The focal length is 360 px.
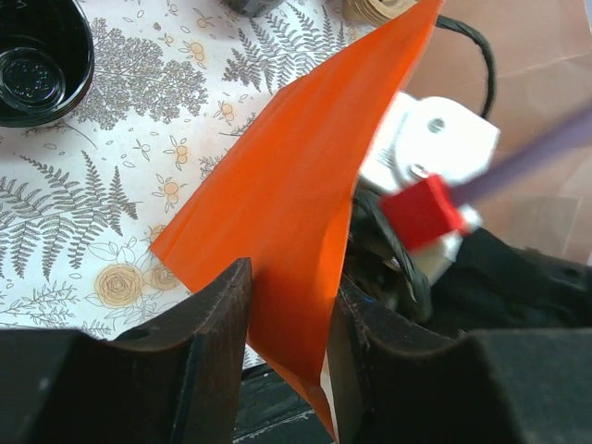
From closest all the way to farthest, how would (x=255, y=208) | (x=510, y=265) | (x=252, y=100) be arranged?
(x=510, y=265) → (x=255, y=208) → (x=252, y=100)

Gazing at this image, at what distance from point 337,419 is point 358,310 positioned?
3.7cm

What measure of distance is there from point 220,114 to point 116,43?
0.341 feet

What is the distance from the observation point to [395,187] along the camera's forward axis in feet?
0.405

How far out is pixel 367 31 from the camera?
417mm

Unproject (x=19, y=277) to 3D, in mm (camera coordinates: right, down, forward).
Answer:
(-217, 42, 289)

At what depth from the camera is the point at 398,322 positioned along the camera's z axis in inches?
3.30

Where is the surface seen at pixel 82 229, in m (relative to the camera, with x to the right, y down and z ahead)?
(-0.175, 0.004, 0.307)

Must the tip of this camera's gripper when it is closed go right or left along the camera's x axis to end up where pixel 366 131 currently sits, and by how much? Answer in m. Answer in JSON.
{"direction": "right", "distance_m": 0.030}

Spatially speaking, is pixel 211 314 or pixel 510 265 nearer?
pixel 211 314

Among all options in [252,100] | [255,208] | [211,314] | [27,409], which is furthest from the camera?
[252,100]

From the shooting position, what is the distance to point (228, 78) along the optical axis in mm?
351

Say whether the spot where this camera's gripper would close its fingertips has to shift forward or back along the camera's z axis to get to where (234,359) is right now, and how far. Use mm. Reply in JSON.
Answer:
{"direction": "back", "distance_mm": 37}

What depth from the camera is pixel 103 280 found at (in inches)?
12.49

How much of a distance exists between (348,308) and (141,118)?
0.293m

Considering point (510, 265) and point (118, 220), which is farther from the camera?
point (118, 220)

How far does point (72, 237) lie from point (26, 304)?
0.064m

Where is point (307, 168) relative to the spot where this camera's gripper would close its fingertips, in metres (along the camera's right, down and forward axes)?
(0.010, -0.043, 0.013)

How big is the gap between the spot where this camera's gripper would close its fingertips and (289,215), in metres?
0.023

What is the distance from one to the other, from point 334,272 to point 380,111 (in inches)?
2.42

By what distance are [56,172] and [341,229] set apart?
275mm

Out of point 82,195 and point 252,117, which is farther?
point 252,117

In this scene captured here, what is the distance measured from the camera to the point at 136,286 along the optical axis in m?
0.330

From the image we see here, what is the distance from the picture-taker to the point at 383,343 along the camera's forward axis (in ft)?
0.215

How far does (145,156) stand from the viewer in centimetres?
32.4

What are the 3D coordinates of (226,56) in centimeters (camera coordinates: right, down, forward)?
(-6.0, -16.2, 34.8)

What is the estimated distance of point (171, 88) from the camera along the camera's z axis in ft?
1.077
